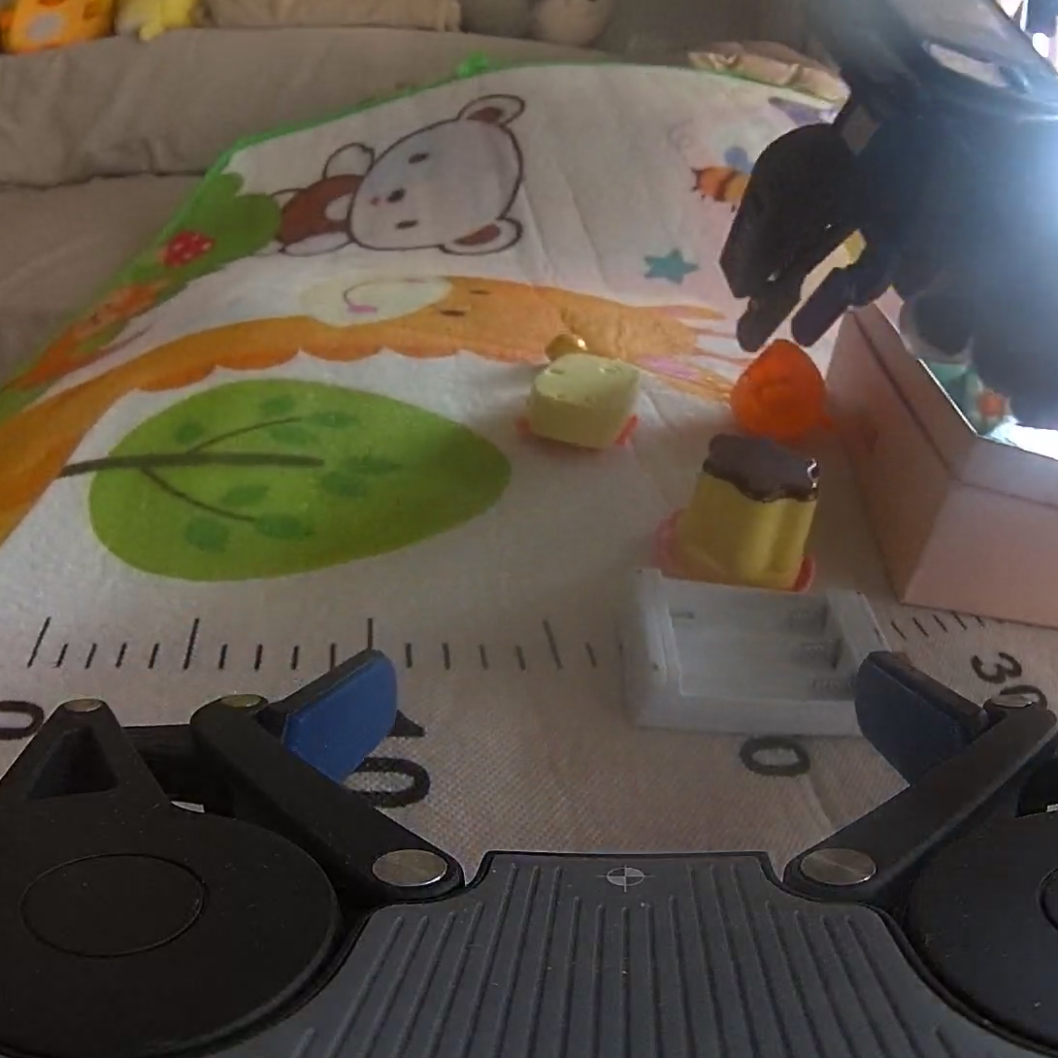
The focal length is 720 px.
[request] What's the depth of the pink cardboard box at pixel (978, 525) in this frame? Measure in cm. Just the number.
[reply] 22.5
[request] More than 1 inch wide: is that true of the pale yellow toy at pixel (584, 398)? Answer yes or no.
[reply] yes
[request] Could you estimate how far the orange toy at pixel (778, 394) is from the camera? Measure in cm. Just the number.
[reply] 33.6
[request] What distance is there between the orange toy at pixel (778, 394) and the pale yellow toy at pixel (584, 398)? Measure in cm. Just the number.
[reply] 10.3
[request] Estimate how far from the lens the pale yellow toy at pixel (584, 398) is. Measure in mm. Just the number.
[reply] 284
